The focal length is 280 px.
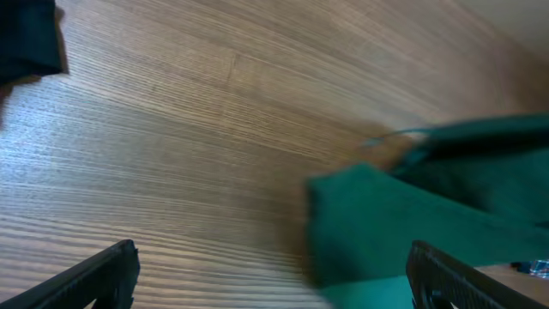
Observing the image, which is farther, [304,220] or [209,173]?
[304,220]

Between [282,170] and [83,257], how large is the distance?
22.5 cm

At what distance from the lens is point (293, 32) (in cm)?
37.7

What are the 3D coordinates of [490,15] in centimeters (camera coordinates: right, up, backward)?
(44.8, 29.2, -57.3)

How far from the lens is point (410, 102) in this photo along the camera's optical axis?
464 millimetres

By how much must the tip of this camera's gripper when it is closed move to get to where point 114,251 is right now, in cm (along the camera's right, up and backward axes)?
(-4.7, 0.5, 1.3)

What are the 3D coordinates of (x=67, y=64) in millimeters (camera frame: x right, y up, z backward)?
(-199, 87, -264)

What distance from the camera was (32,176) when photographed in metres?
0.25

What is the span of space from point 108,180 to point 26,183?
6.3cm

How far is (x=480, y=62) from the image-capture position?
1.850ft

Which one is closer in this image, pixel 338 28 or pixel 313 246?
pixel 313 246

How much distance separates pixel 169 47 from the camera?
0.31 meters

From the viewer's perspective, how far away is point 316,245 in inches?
13.91

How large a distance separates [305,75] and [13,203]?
0.34m

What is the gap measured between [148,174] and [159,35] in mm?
152

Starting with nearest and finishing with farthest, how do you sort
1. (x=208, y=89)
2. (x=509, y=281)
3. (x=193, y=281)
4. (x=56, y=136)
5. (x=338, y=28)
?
(x=56, y=136)
(x=193, y=281)
(x=208, y=89)
(x=338, y=28)
(x=509, y=281)

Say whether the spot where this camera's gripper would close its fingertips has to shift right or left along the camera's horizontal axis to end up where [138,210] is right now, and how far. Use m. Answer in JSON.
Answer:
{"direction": "left", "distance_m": 0.137}

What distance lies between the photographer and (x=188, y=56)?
31.4cm

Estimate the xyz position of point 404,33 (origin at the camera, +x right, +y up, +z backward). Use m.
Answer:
(0.221, 0.209, -0.472)

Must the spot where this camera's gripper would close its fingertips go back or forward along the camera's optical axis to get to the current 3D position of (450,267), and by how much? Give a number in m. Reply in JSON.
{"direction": "back", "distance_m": 0.022}

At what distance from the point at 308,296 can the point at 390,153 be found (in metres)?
0.24

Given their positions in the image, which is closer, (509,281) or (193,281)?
(193,281)

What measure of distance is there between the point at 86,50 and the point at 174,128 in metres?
0.11

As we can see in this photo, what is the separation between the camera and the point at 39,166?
0.817ft

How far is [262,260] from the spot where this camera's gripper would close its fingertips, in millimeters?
254

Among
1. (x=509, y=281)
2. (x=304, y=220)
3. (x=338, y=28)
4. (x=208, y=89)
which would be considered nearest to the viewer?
(x=208, y=89)

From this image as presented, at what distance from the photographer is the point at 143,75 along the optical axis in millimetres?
293
